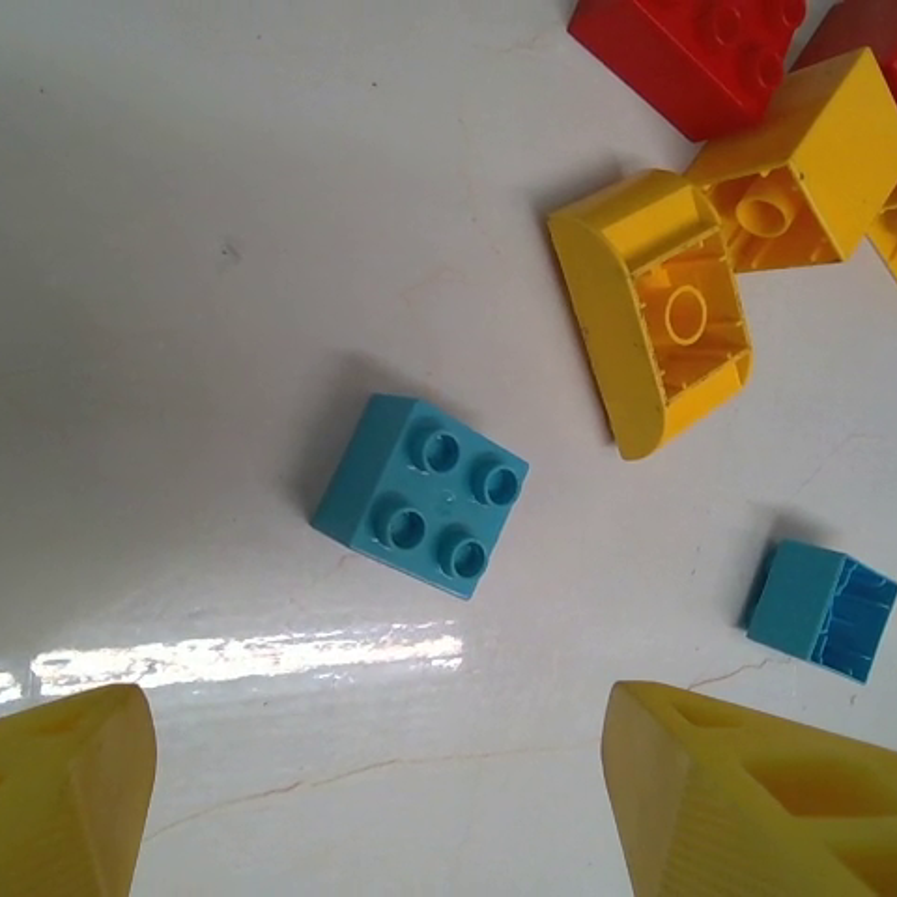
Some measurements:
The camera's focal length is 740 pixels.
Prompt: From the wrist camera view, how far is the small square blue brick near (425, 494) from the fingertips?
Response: Roughly 5.7 cm.

